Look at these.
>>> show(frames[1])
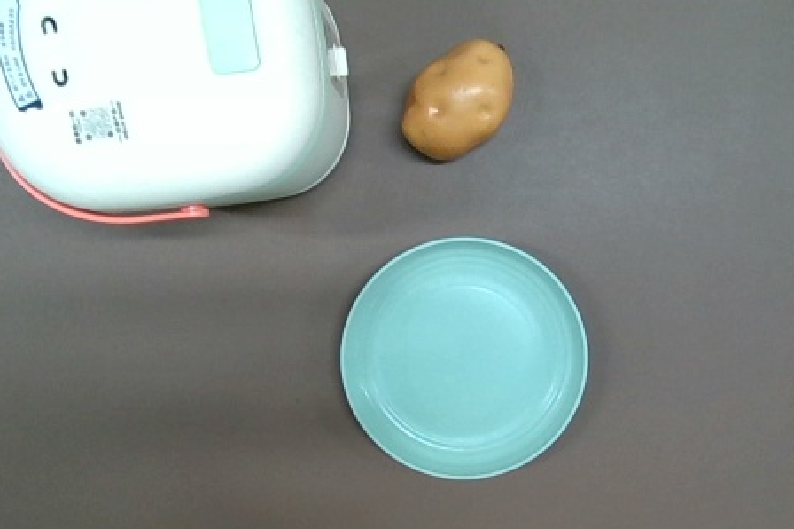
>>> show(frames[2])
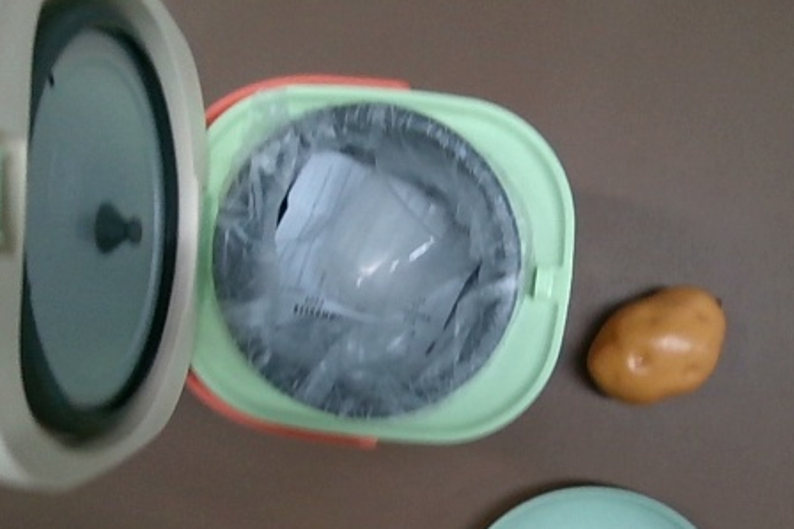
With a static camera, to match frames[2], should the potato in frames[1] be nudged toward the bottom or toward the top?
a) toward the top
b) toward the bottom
b
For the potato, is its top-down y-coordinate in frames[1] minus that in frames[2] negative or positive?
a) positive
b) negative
b
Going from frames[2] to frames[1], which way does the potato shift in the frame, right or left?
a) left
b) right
a
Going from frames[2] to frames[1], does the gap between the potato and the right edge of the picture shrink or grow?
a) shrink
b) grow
b
